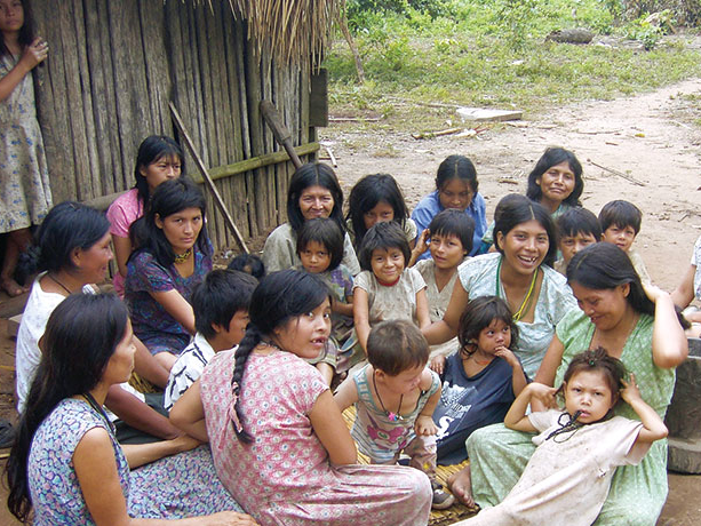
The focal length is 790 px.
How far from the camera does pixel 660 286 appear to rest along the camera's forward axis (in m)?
5.64

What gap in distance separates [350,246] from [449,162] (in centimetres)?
85

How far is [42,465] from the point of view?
211cm

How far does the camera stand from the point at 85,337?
219cm

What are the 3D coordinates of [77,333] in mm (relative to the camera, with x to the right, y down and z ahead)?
(-741, 191, 2189)

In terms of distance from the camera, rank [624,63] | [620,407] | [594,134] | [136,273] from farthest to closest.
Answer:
1. [624,63]
2. [594,134]
3. [136,273]
4. [620,407]

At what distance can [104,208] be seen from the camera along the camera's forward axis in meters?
5.10

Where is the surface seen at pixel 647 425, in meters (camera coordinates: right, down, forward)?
(1.05, 0.58, 2.74)

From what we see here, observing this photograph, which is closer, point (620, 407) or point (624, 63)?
point (620, 407)

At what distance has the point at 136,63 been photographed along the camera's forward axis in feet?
17.2

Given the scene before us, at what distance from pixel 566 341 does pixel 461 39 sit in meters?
16.2

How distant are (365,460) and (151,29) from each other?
3410 mm

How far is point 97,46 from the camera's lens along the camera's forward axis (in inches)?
196

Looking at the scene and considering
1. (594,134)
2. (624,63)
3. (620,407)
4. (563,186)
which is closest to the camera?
(620,407)

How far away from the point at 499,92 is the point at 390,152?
5006 millimetres

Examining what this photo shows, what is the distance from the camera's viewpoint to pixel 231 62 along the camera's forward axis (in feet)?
19.5

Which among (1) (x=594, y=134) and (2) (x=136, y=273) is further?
(1) (x=594, y=134)

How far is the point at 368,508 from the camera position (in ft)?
8.22

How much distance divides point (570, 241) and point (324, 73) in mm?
3217

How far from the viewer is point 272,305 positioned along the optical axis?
246 centimetres

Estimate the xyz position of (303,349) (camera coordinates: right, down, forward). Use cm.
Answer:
(-15, 27, 252)

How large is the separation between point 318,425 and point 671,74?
15550 millimetres

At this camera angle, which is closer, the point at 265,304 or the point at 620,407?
the point at 265,304
